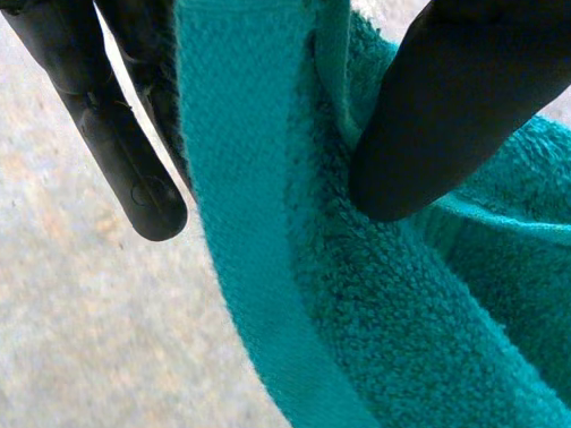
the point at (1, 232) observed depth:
0.538 meters
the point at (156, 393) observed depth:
0.554 meters
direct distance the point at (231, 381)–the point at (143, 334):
0.130 meters
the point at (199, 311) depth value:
0.578 meters
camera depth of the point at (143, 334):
0.560 meters
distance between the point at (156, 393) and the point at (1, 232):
0.278 meters
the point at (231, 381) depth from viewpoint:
0.576 meters
